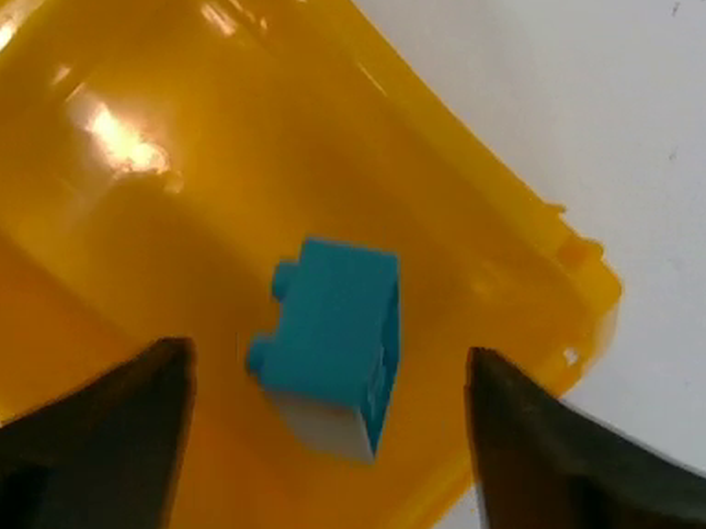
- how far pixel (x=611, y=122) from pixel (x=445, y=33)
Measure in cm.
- 6.6cm
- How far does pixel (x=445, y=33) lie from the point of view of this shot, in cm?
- 23.5cm
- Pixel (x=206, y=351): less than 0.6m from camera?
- Yes
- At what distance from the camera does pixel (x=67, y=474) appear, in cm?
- 8.8cm
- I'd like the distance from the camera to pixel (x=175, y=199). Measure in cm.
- 22.4cm
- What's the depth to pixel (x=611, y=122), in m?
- 0.250m
